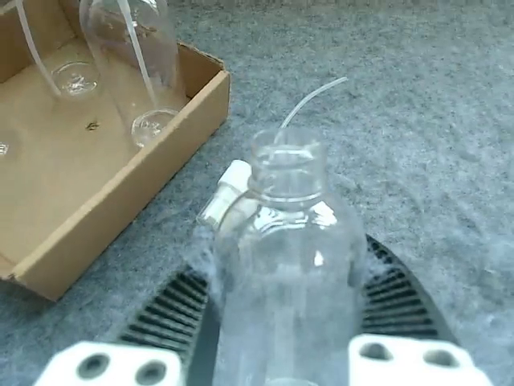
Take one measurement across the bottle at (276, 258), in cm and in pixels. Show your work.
Real size: about 4.1 cm
Endpoints: (216, 258), (364, 258)
Apparent size = 364 - 216 = 148 px
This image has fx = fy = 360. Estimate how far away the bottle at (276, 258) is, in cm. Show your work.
Depth = focal length * real size / apparent size = 360 * 4.1 / 148 = 10.0 cm
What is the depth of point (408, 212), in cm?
22.3
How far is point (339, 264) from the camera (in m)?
0.095
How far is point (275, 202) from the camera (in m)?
0.091
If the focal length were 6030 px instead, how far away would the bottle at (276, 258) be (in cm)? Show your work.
Depth = focal length * real size / apparent size = 6030 * 4.1 / 148 = 167.0 cm
